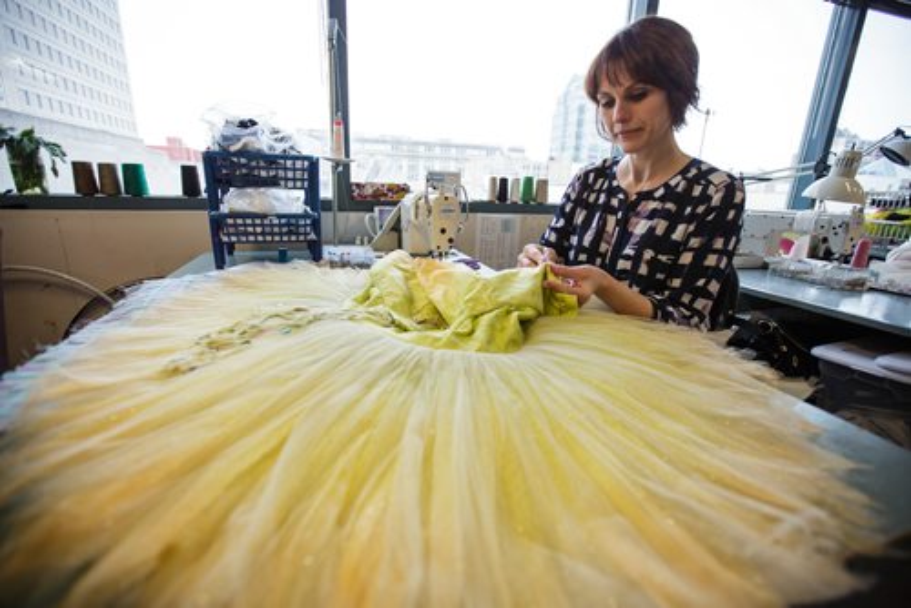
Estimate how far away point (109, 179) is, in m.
1.816
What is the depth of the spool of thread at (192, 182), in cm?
195.8
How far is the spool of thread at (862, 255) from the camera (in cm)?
220.3
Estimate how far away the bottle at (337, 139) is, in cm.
189.6
